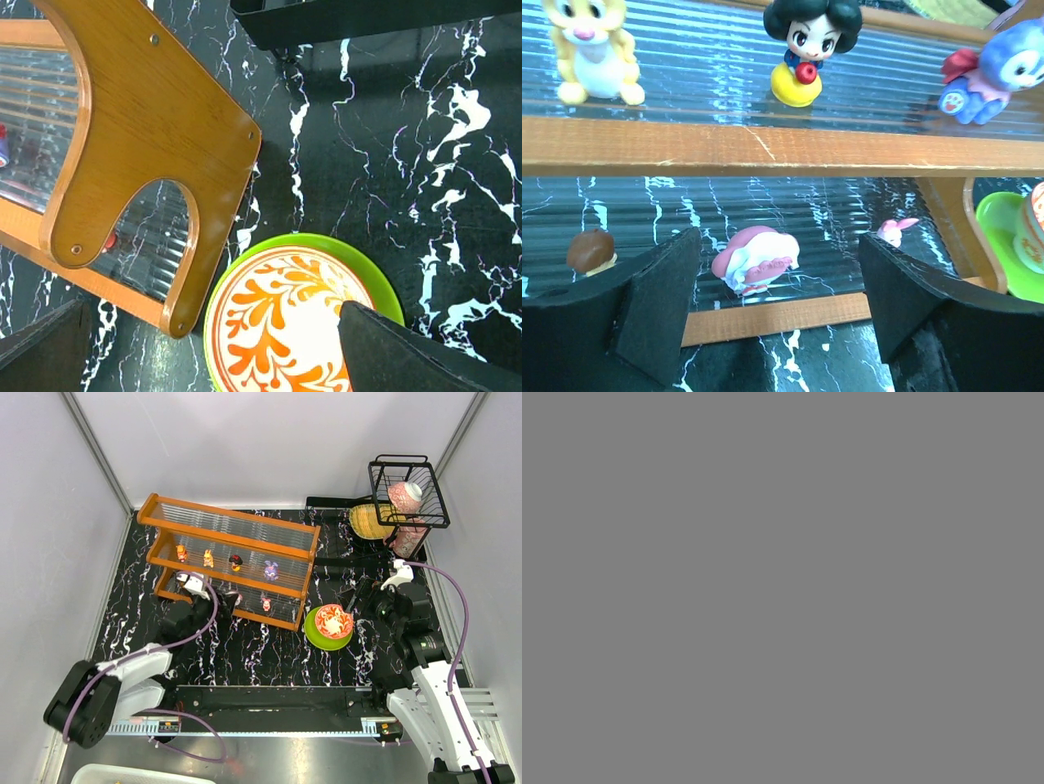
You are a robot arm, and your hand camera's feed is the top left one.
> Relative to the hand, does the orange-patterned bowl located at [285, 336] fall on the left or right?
right
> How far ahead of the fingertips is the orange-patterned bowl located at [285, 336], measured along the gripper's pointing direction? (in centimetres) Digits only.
7.5
